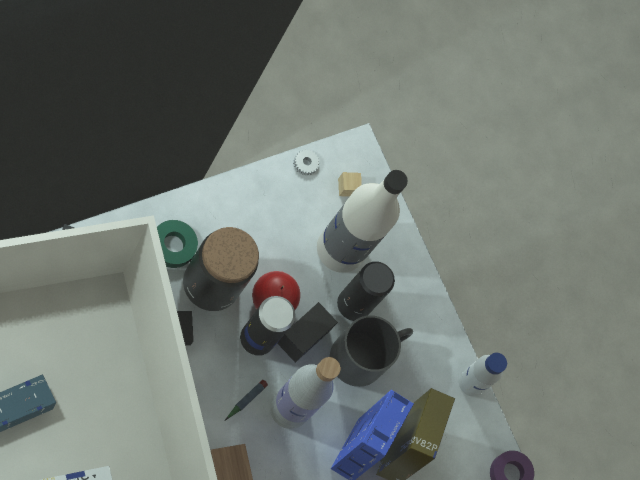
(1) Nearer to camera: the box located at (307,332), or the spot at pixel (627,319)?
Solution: the box located at (307,332)
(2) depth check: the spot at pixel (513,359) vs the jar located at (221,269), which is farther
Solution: the spot at pixel (513,359)
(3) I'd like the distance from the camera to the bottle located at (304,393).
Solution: 2.74 metres
